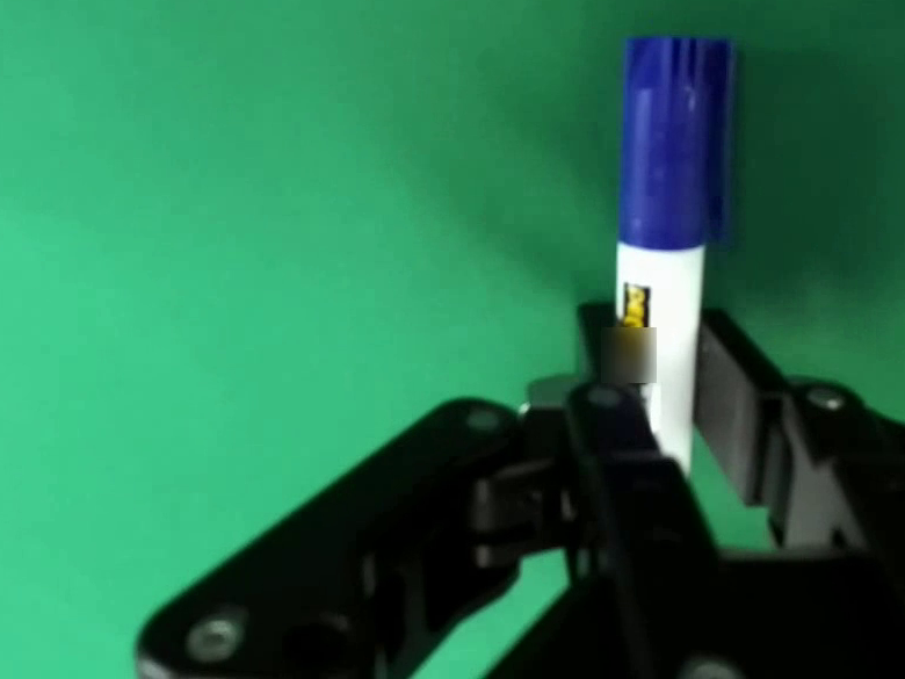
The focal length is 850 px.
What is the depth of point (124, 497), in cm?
21.4
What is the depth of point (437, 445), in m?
0.114
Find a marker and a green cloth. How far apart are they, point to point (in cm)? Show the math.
Marker: pixel (677, 67), depth: about 14.7 cm
Green cloth: pixel (193, 85), depth: about 17.7 cm
Difference across the image: about 9.5 cm
Depth difference = 17.7 - 14.7 = 3.0 cm
Straight-line distance = sqrt(difference across the image^2 + depth difference^2) = sqrt(9.5^2 + 3.0^2) = 10.0 cm
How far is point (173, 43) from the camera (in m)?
0.174
